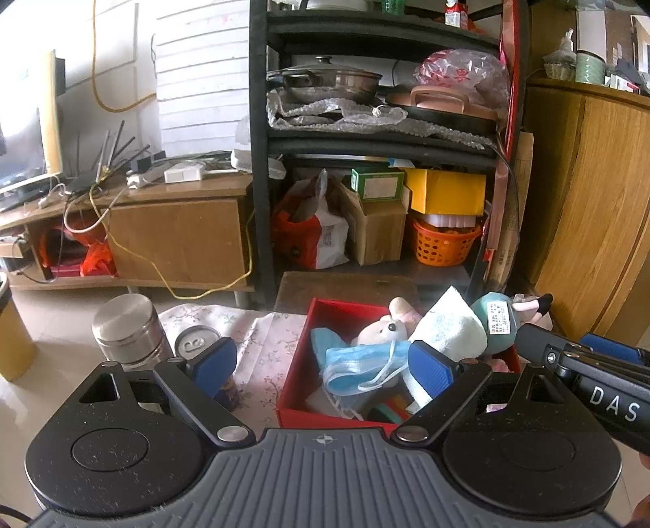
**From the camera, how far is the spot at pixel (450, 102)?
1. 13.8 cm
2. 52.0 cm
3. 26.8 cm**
2

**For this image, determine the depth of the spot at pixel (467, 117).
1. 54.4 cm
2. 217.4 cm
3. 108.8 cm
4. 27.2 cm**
1

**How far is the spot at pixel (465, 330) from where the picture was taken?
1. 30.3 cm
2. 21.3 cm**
1

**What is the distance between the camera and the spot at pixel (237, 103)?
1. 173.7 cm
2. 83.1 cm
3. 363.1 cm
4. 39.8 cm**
2

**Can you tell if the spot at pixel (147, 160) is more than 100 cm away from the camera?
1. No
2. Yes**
1

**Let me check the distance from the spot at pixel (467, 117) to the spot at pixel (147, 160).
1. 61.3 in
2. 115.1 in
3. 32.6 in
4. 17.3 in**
3

